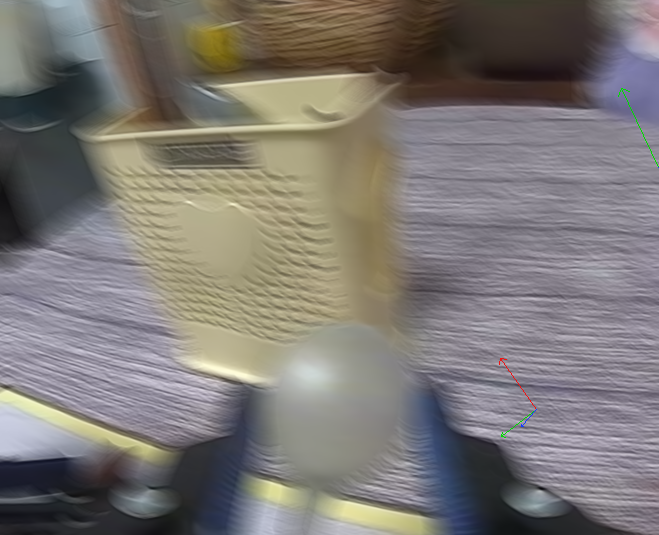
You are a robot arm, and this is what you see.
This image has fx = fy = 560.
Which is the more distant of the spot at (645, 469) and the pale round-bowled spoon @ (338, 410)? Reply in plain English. In terms of distance to the camera, between the spot at (645, 469) and the pale round-bowled spoon @ (338, 410) the larger belongs to the spot at (645, 469).
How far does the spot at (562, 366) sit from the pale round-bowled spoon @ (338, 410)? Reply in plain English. In the real scene, the pale round-bowled spoon @ (338, 410) and the spot at (562, 366) are separated by 0.202 metres, point to point.
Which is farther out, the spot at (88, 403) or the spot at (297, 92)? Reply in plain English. Comparing how far the spot at (88, 403) and the spot at (297, 92) are from the camera, the farther is the spot at (88, 403).
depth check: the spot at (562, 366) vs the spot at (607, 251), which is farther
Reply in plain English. For the spot at (562, 366) versus the spot at (607, 251), the deeper object is the spot at (607, 251).
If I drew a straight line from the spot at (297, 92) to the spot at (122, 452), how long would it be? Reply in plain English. The Euclidean distance from the spot at (297, 92) to the spot at (122, 452) measures 0.208 metres.
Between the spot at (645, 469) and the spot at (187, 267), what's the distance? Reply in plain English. A straight line from the spot at (645, 469) to the spot at (187, 267) would be 0.244 metres long.
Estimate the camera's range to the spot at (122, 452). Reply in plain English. The distance from the camera to the spot at (122, 452) is 0.268 metres.
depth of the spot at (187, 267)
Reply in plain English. From the viewpoint of this photo, the spot at (187, 267) is 0.279 metres away.
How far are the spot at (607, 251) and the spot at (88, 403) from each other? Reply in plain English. The vector from the spot at (607, 251) to the spot at (88, 403) has a length of 0.357 metres.
